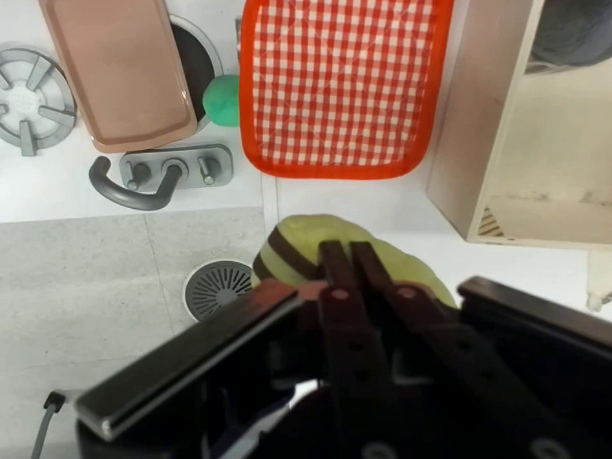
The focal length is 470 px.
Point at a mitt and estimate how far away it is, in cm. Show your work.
Location: (346, 83)
Opposite edges: (240, 86), (439, 86)
Apparent span = 439 − 240 = 199 px
Actual span ≈ 10.7 cm
Distance = focal length × actual span / apparent span = 470 × 10.7 / 199 = 25.3 cm
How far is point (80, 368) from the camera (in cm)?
144.0
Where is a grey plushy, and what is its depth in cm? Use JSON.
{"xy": [584, 29], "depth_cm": 19.8}
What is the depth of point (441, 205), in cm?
26.3
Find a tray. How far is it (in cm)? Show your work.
Location: (119, 77)
Opposite edges: (68, 79), (176, 48)
Apparent span = √((176 − 68)² + (79 − 48)²) = 112 px
Actual span ≈ 14.7 cm
Distance = focal length × actual span / apparent span = 470 × 14.7 / 112 = 61.7 cm
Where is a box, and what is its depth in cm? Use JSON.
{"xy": [472, 123], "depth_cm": 23.2}
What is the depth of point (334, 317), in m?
0.109
